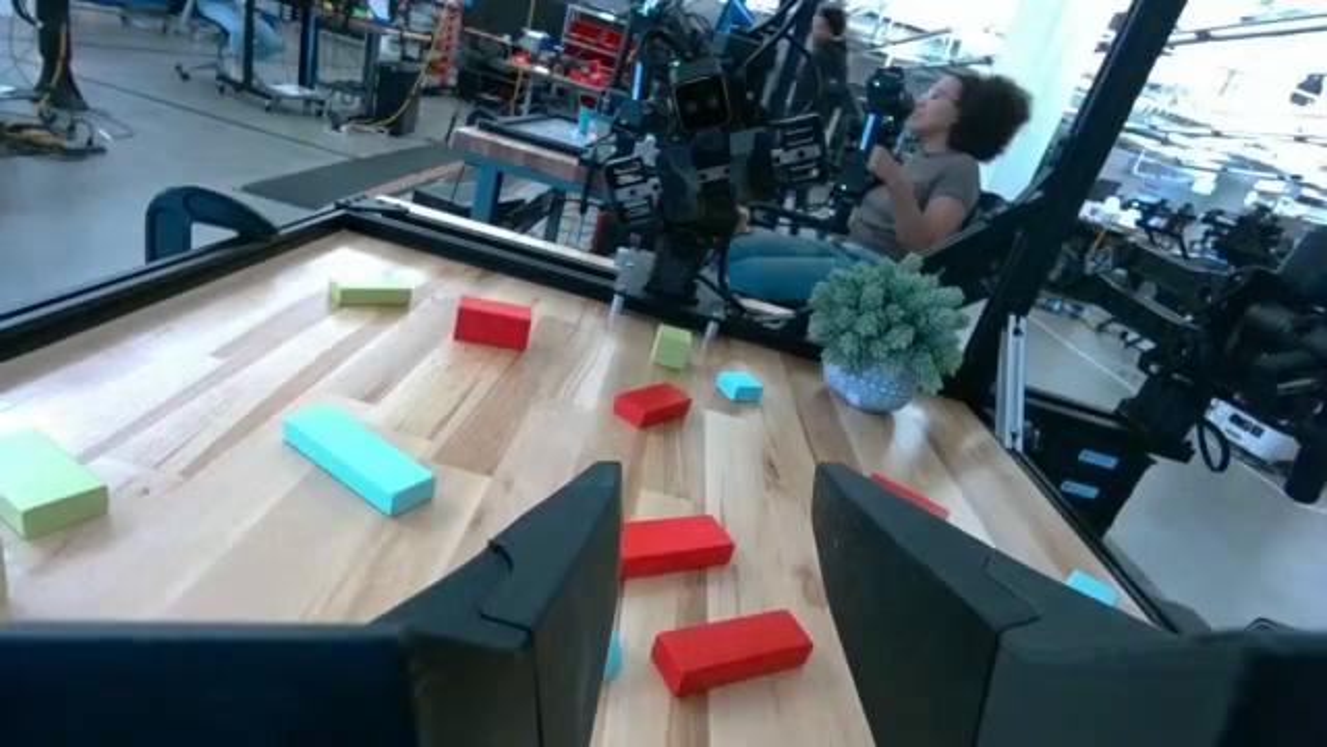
1. Which way in the image, up or down, should the robot move the small light blue cube at (739, 384) to put it at the red block at (726, 652)? Answer in JSON.
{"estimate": "down"}
2. The small light blue cube at (739, 384) stays put while the red block at (726, 652) is moved to it. Is that move closer to the camera or farther from the camera? Answer in JSON.
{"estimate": "farther"}
3. As the image shows it, is the yellow-green block at (52, 494) left or right of the small light blue cube at (739, 384)? Answer in JSON.
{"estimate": "left"}
